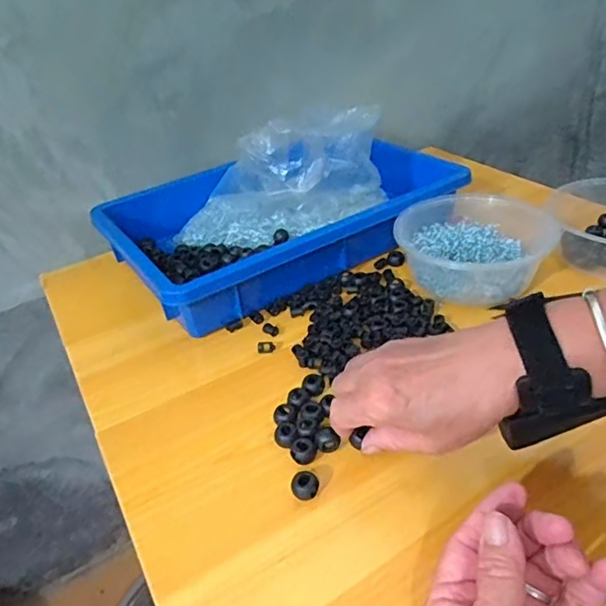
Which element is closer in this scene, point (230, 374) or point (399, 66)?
point (230, 374)

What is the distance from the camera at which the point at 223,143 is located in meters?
0.662

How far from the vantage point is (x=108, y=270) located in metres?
0.579

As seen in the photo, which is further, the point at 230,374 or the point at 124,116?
the point at 124,116

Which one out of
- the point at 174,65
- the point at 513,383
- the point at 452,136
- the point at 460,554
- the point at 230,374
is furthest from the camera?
the point at 452,136

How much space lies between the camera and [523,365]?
0.943 feet

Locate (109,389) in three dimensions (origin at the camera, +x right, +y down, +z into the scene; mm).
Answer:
(-163, 72, 453)

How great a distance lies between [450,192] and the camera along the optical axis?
1.870 feet

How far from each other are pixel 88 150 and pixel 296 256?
0.284m

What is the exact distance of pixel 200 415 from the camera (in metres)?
0.420

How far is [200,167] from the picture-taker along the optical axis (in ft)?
2.184

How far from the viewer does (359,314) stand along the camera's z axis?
0.487 m

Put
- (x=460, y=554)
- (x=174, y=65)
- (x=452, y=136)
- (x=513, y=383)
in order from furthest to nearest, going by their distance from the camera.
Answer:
(x=452, y=136), (x=174, y=65), (x=513, y=383), (x=460, y=554)

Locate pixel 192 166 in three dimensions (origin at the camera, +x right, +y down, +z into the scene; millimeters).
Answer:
(-137, -168, 662)

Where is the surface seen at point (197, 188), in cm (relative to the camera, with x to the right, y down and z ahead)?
(-12.6, -13.6, 63.9)

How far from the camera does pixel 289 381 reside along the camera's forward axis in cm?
43.2

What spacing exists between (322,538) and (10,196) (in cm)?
48.8

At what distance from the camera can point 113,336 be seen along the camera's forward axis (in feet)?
1.667

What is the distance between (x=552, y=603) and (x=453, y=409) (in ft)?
0.332

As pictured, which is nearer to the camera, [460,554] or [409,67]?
[460,554]

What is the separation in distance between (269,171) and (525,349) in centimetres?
35.0

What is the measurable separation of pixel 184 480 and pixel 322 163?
0.338 meters

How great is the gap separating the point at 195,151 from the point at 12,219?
22.0 cm
